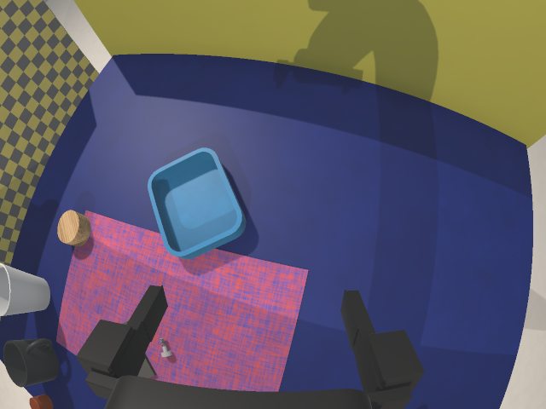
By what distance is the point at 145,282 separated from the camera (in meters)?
0.343

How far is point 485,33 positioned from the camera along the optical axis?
231 mm

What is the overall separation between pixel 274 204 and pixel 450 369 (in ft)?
1.160

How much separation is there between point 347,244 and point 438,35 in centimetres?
32.6

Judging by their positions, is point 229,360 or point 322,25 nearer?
point 229,360

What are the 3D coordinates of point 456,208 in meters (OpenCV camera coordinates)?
(0.278, 0.006, 0.342)

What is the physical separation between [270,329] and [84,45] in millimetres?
2419

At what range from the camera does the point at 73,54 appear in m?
0.516

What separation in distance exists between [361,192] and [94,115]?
1.738ft

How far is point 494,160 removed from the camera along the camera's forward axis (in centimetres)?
36.0

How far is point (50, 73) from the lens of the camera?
1.542ft

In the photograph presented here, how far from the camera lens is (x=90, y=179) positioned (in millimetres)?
405

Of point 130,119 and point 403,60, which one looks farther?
point 130,119

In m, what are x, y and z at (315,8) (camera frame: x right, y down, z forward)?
(0.061, -0.282, 0.312)

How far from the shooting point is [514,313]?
280mm

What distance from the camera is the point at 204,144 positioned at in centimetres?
40.3
